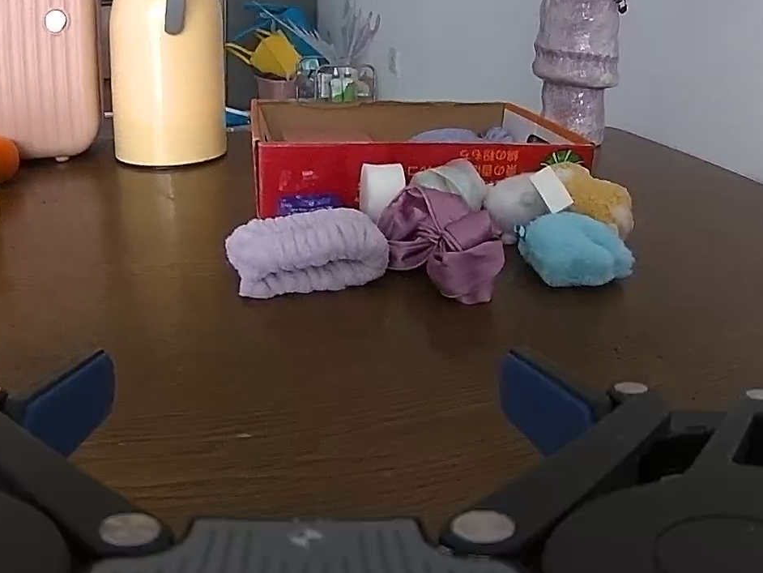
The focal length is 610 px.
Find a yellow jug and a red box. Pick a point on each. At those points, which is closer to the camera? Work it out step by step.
Yellow jug: pixel (166, 14), depth: about 61.5 cm
Red box: pixel (310, 149), depth: about 50.8 cm
Comparison: 50.8 < 61.5
Answer: red box
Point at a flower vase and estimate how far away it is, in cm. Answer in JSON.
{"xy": [576, 50], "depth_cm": 78.8}
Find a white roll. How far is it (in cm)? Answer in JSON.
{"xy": [382, 182], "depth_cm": 46.8}
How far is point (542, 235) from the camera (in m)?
0.42
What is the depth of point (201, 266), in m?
0.44
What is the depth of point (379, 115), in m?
0.73
